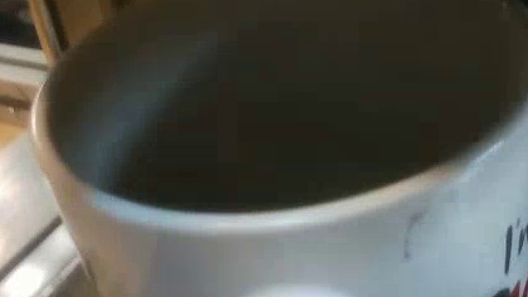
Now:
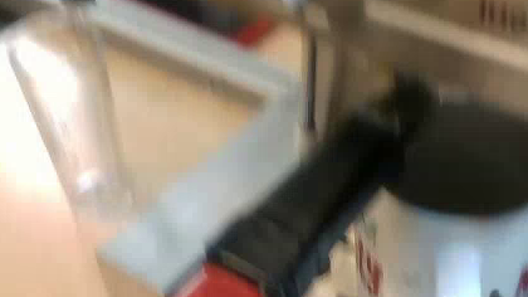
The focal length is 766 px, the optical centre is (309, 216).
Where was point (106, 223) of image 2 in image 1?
out of view
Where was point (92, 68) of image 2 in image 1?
out of view
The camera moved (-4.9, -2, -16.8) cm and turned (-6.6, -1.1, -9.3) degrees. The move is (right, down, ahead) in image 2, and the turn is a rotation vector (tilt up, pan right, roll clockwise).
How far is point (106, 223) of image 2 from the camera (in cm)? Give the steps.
In image 1: out of view, so can't triangulate
Depth by eye ≈ 48.7 cm
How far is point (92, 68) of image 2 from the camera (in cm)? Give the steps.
In image 1: out of view, so can't triangulate
Depth by eye ≈ 45.9 cm
